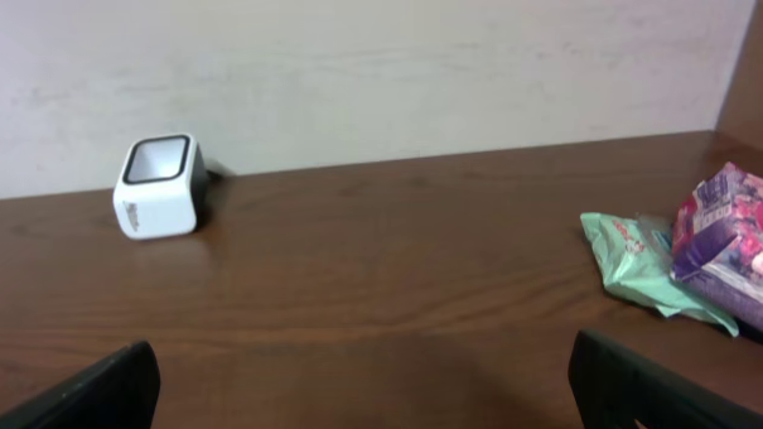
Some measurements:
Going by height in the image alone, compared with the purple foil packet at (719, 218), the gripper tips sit lower.
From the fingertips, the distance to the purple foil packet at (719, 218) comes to 33 cm.
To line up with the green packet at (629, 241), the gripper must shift right.
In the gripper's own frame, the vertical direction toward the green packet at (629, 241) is down.
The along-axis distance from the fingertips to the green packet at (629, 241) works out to 24 cm.
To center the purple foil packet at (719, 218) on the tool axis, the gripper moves 26 cm right and 4 cm down.
